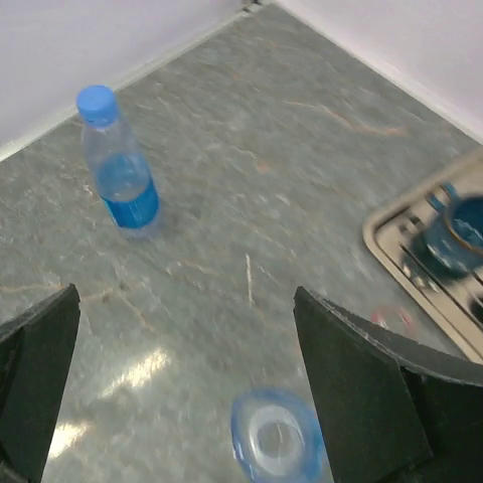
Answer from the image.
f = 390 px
which is smaller irl, the blue-labelled bottle or the blue cap located at x=98, y=110
Options: the blue cap | the blue-labelled bottle
the blue cap
Express, in the camera's frame, the shift needed to bring the blue cap located at x=98, y=110 to the location of the blue-labelled bottle located at x=120, y=170: left/right, up/down, forward/back.
Options: 0.3 inches to the right / 1.5 inches down / 2.5 inches forward | 0.3 inches to the right / 1.5 inches up / 2.5 inches forward
0.3 inches to the right / 1.5 inches down / 2.5 inches forward
